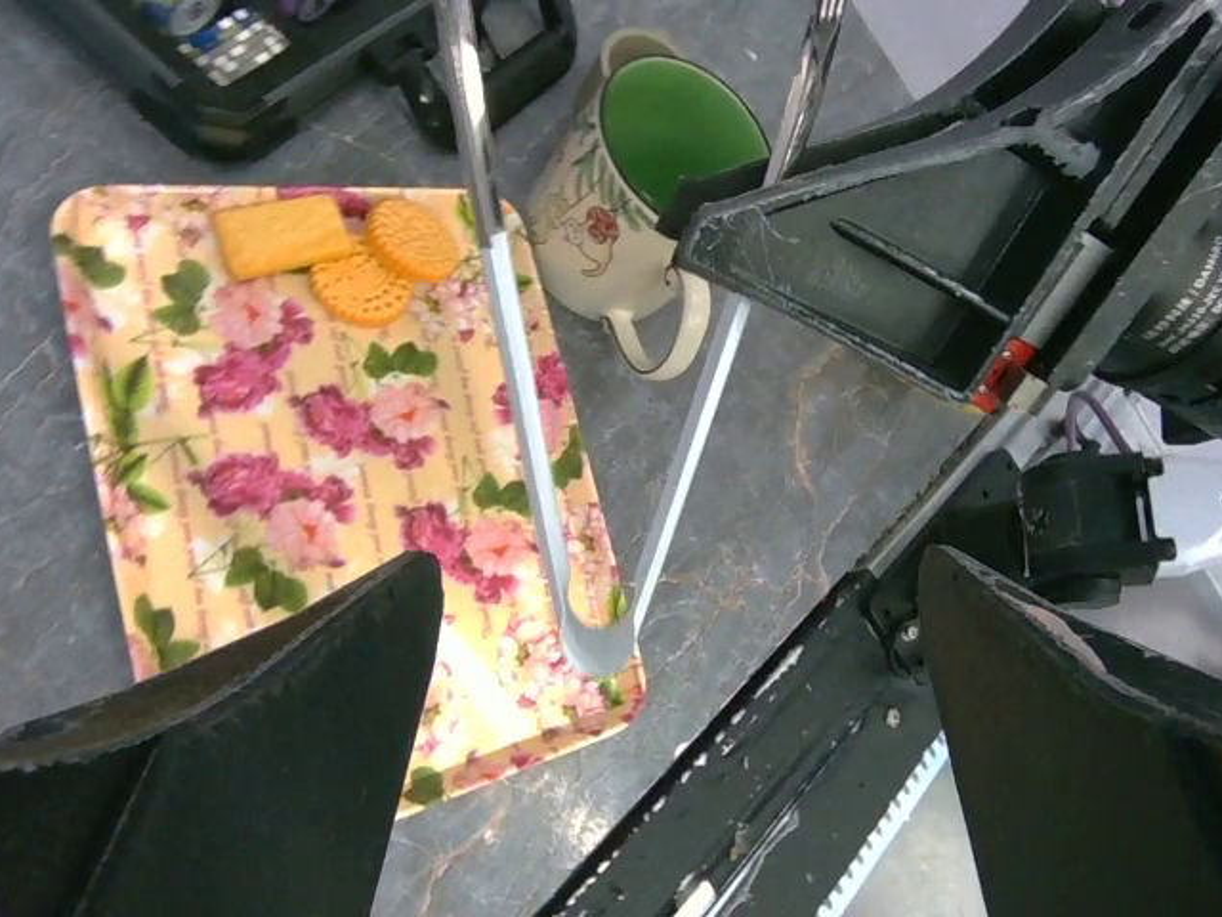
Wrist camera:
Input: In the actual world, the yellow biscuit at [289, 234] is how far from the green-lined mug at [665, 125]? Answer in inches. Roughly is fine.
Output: approximately 8 inches
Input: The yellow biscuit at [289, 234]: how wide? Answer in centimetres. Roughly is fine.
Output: approximately 3 centimetres
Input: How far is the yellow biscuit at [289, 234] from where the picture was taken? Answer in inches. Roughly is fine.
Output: approximately 15 inches
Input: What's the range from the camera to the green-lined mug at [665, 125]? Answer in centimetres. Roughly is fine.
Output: approximately 43 centimetres
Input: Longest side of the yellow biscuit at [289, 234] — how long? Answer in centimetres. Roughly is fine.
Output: approximately 5 centimetres
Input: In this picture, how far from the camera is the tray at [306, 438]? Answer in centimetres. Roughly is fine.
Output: approximately 38 centimetres
